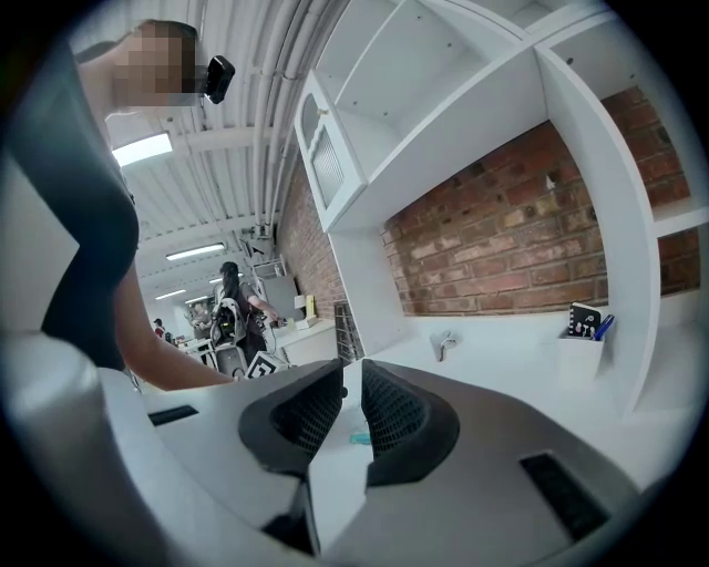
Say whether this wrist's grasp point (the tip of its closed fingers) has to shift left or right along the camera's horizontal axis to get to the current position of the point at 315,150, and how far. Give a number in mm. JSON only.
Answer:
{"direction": "left", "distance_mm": 141}

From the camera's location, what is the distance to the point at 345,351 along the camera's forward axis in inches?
50.74

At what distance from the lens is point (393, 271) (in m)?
0.822

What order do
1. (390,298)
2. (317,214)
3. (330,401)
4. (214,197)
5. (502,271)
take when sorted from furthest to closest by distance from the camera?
(214,197)
(317,214)
(390,298)
(502,271)
(330,401)

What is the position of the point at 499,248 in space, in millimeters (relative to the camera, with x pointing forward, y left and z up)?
(406, -435, 97)

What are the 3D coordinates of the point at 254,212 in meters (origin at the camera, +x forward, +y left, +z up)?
(2.848, 1.946, 1.341)

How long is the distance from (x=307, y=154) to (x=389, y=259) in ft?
1.997

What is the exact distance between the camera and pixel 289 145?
145.1 cm

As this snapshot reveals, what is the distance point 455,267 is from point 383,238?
0.385 meters

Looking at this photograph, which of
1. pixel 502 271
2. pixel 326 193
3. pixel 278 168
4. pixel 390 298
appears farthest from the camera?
pixel 278 168

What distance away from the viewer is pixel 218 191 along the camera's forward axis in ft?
6.300

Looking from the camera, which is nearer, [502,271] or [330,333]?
[502,271]

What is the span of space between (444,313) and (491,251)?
0.303 m

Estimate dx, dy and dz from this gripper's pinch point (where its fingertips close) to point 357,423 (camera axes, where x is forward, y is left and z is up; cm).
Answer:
(20.0, -1.4, -26.6)

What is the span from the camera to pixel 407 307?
802mm

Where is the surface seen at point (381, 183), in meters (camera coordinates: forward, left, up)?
(0.377, -0.068, 0.241)

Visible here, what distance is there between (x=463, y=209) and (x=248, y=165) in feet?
8.297

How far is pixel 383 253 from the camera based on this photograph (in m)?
0.736

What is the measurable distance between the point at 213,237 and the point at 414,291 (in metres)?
4.102

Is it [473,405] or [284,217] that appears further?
[284,217]

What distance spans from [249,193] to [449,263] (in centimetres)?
301.0

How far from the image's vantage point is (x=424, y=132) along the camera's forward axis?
22.4cm

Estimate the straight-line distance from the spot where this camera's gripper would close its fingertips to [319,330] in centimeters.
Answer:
147.4

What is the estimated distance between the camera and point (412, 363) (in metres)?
0.477

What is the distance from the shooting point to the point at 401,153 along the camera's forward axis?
0.276 m

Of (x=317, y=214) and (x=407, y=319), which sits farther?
(x=317, y=214)

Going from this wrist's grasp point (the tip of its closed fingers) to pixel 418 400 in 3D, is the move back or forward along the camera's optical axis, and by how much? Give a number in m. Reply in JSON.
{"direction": "back", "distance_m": 0.041}
